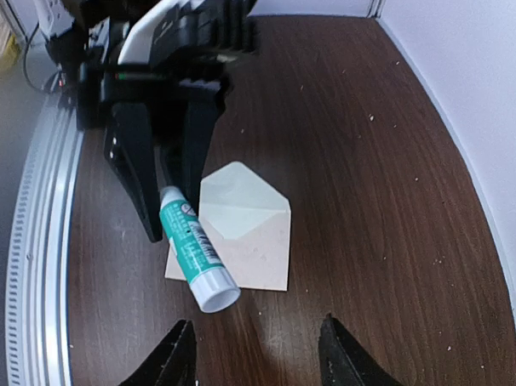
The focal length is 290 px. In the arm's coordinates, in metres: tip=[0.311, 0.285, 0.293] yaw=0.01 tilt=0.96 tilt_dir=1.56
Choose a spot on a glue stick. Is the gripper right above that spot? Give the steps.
Glue stick: at (215, 290)
Spot straight below the gripper: (251, 336)
Offset right in the picture ~ -0.017 m
Offset up in the picture ~ 0.018 m
Picture right, in the arm's axes = (cos(yaw), sin(yaw)) = (cos(0.01), sin(0.01)) = (1.000, 0.010)
Picture up, in the arm's axes = (-sin(yaw), cos(yaw)) = (-0.010, 1.000)
Move = offset right * picture right + offset up * picture up = -0.017 * (1.000, 0.010) + 0.018 * (-0.010, 1.000) = (-0.017, 0.018) m
Goal = tip + move = (0.311, 0.285) + (-0.017, 0.018) = (0.294, 0.303) m
Distance to move = sqrt((-0.017)**2 + 0.018**2) = 0.025 m
Lined up (within 0.02 m)? 0.025 >= 0.02, so no
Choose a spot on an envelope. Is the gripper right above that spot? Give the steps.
Envelope: at (243, 213)
Spot straight below the gripper: (251, 336)
Offset right in the picture ~ -0.009 m
Offset up in the picture ~ 0.166 m
Picture right, in the arm's axes = (cos(yaw), sin(yaw)) = (cos(0.01), sin(0.01)) = (1.000, 0.010)
Picture up, in the arm's axes = (-sin(yaw), cos(yaw)) = (-0.010, 1.000)
Move = offset right * picture right + offset up * picture up = -0.009 * (1.000, 0.010) + 0.166 * (-0.010, 1.000) = (-0.011, 0.166) m
Goal = tip + move = (0.311, 0.285) + (-0.011, 0.166) = (0.300, 0.451) m
Distance to move = sqrt((-0.011)**2 + 0.166**2) = 0.166 m
Lined up (within 0.02 m)? 0.166 >= 0.02, so no
